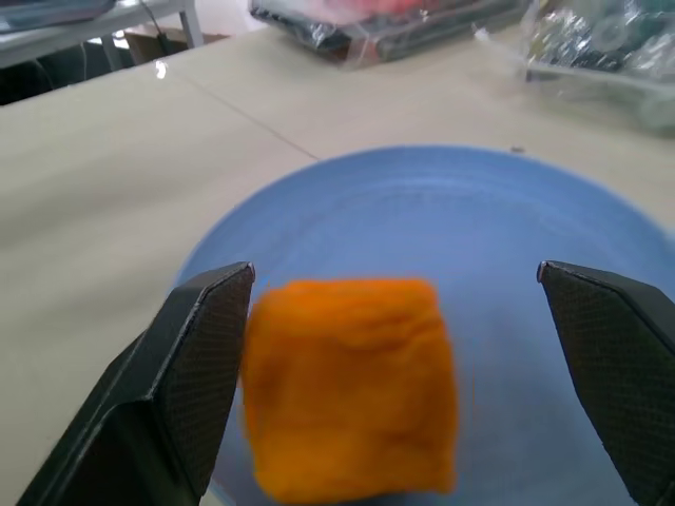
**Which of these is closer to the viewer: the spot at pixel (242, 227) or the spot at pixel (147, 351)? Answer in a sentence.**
Of the spot at pixel (147, 351) and the spot at pixel (242, 227), the one nearer the lens is the spot at pixel (147, 351).

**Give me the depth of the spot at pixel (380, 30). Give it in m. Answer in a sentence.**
From the lens, the spot at pixel (380, 30) is about 0.434 m away.

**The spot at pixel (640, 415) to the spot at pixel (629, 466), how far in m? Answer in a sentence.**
The spot at pixel (640, 415) and the spot at pixel (629, 466) are 0.009 m apart.

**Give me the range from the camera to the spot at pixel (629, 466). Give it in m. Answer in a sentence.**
The z-distance from the camera to the spot at pixel (629, 466) is 0.068 m.

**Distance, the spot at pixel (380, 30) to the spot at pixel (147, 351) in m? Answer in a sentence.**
The vector from the spot at pixel (380, 30) to the spot at pixel (147, 351) has a length of 0.453 m.

